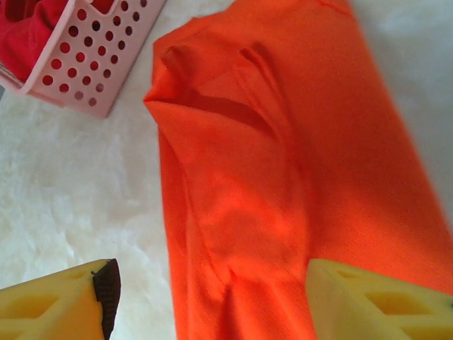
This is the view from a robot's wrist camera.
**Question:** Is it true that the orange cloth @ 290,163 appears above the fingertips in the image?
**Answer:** yes

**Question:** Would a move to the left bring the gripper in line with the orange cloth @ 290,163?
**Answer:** no

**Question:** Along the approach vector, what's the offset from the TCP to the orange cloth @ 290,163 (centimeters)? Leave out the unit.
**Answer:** 8

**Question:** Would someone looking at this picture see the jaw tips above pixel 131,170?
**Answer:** no

